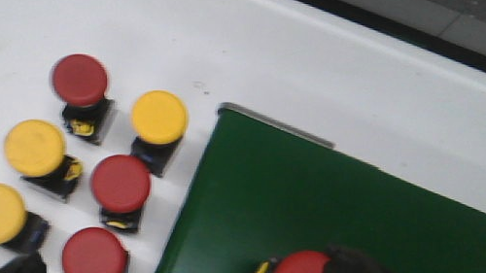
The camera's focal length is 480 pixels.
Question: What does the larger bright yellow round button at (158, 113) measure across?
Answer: Approx. 3.6 cm

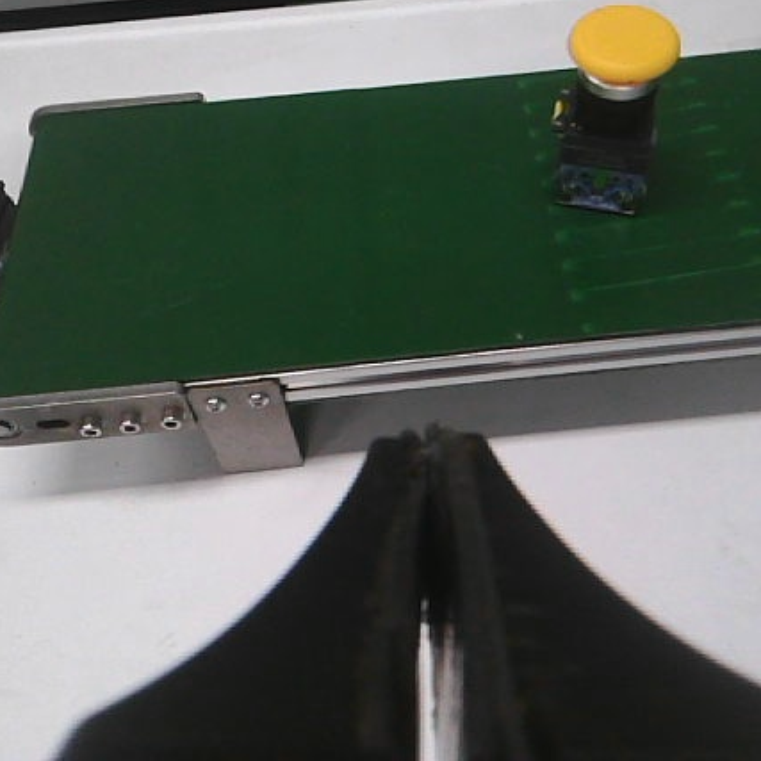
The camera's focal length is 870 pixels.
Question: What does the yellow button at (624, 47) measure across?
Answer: Approx. 3.8 cm

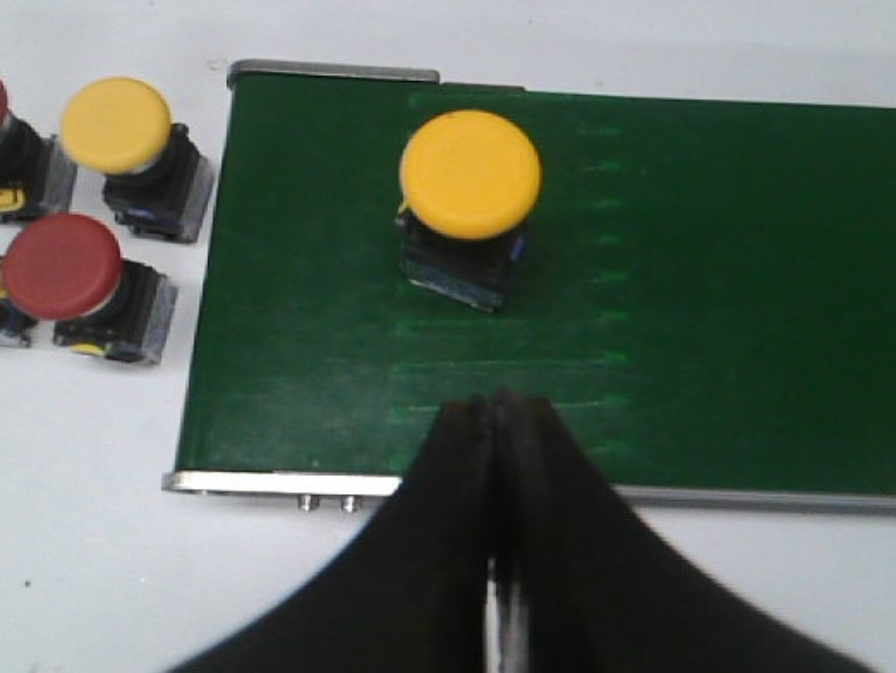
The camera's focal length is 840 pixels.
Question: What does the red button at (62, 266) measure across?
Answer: Approx. 3.8 cm

